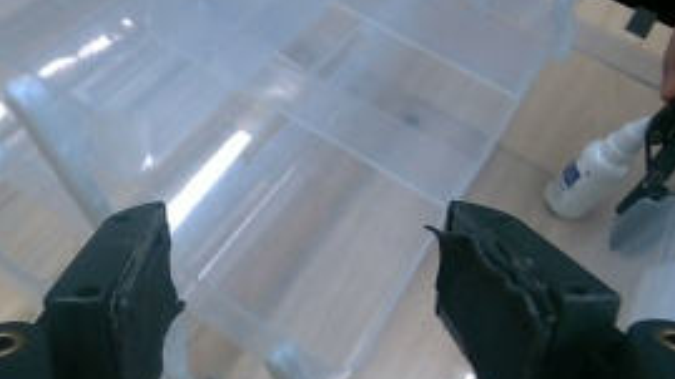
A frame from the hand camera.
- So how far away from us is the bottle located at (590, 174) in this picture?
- I'd estimate 34.6cm.
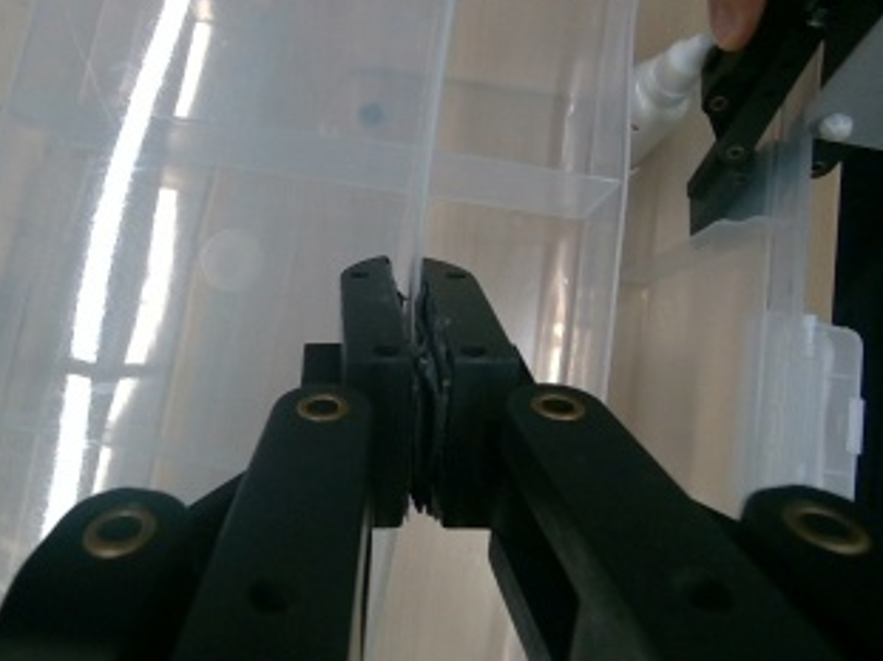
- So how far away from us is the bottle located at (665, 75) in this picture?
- I'd estimate 24.0cm.
